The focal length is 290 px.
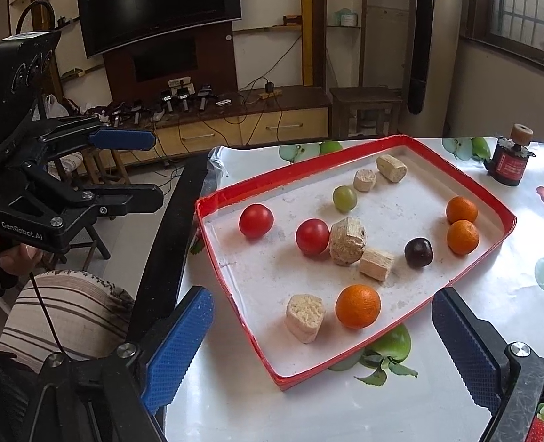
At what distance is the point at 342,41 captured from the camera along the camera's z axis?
1.713 meters

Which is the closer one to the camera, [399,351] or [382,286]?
[399,351]

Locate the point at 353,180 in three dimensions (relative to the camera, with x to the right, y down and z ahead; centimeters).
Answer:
(10.0, -4.9, 34.4)

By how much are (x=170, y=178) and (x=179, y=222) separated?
1.637m

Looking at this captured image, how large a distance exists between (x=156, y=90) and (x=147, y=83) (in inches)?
3.90

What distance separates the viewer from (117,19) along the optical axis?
58.52 inches

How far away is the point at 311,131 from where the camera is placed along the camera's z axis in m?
1.815

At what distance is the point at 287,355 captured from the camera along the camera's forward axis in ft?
0.667

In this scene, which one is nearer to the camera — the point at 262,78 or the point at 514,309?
the point at 514,309

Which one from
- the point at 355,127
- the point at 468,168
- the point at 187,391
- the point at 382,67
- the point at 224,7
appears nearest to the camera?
the point at 187,391

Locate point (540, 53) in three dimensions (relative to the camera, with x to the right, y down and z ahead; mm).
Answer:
(1454, -952, 876)

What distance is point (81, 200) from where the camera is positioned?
135 mm

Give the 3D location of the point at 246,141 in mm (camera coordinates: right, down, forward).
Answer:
(-173, -513, 1839)

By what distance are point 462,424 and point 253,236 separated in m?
0.245

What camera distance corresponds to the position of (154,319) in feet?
0.764

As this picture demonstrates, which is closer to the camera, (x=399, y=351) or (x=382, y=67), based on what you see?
(x=399, y=351)

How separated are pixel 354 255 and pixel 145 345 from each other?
20.0 centimetres

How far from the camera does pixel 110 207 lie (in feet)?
0.480

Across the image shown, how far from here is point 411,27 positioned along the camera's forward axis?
1438mm

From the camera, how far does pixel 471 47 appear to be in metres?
1.367

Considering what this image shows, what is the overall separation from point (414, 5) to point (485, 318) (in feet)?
6.440

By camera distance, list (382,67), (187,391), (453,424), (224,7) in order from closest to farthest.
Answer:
(453,424), (187,391), (224,7), (382,67)

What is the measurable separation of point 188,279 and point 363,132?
2199mm
